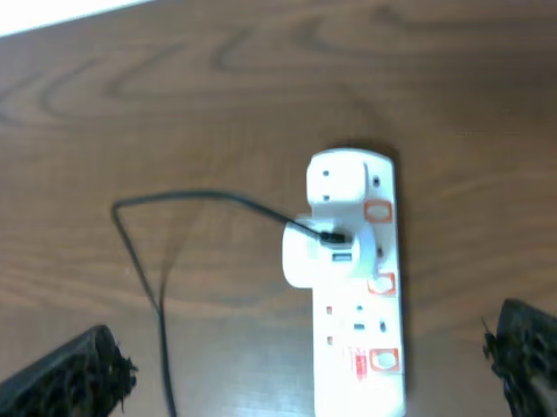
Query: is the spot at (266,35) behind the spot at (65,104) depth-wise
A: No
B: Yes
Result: A
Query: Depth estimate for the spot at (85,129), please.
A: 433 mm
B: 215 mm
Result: A
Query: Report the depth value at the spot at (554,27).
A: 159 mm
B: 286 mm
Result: B
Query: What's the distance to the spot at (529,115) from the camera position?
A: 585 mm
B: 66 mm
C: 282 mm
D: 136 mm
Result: C
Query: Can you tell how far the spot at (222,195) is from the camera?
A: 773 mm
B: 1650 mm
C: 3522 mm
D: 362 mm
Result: D
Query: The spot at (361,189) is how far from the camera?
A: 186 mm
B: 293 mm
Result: B
